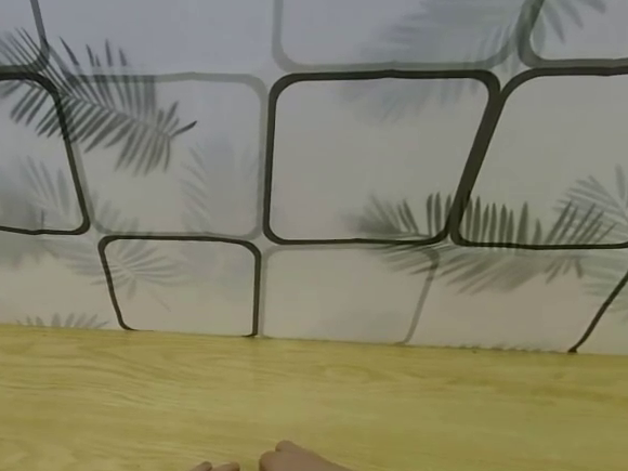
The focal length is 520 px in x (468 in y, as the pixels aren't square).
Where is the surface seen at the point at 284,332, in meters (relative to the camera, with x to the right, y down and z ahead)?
(-0.038, 0.142, 0.690)

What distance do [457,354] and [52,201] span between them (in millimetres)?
542

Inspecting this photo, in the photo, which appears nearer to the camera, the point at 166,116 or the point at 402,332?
the point at 166,116

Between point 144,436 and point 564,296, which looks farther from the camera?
point 564,296

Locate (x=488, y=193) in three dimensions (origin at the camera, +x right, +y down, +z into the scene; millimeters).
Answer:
(165, -43, 569)

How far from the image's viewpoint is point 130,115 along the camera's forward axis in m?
0.484

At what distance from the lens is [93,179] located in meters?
0.522

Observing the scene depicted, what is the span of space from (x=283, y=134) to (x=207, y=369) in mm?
334

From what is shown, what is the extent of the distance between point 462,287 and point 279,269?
21.0cm

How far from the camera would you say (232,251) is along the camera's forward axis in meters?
0.593

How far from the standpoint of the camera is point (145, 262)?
1.965ft

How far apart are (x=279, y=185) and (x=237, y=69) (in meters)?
0.133

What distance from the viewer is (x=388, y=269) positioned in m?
0.621

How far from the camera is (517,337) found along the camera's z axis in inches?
27.81

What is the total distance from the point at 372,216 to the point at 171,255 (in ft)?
0.747

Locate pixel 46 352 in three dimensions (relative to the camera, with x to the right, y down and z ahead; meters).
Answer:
(-0.351, 0.170, 0.622)

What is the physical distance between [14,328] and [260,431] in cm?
38.9

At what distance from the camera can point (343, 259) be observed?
2.007 feet

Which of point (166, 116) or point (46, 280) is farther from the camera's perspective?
point (46, 280)

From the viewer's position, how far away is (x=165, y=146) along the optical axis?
0.510 m

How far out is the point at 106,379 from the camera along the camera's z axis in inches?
23.43

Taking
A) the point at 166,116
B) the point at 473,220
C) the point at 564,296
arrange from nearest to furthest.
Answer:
the point at 166,116
the point at 473,220
the point at 564,296

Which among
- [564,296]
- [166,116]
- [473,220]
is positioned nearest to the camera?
[166,116]
